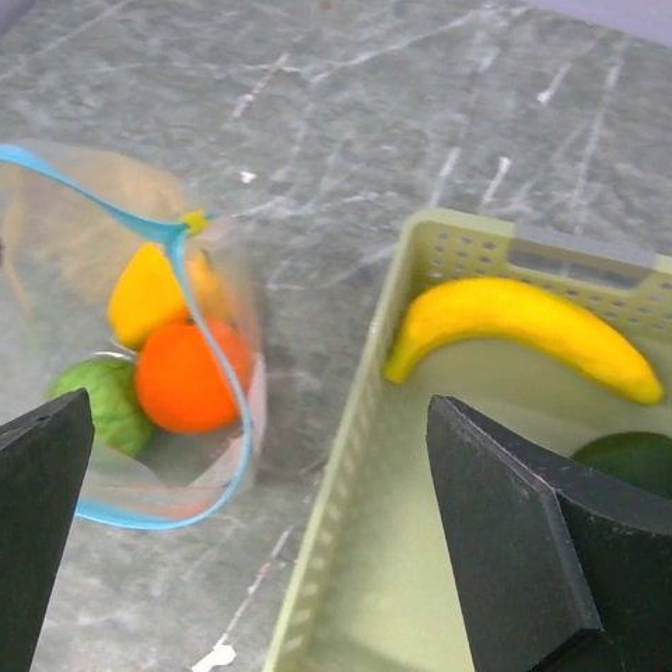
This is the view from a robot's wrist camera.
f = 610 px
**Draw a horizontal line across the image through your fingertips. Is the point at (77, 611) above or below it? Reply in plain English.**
In the image, the point at (77, 611) is below the fingertips.

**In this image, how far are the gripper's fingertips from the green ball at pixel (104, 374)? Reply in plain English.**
The distance separating the green ball at pixel (104, 374) from the fingertips is 10.1 in.

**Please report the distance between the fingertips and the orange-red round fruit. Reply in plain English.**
Distance from the fingertips to the orange-red round fruit: 8.5 in.

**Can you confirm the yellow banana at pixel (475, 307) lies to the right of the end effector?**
Yep

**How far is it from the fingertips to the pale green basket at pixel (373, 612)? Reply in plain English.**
Straight-line range from the fingertips to the pale green basket: 11.0 in.

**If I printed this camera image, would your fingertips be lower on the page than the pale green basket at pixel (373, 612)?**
Nope.

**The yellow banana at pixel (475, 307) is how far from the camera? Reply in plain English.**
The camera is separated from the yellow banana at pixel (475, 307) by 14.5 in.

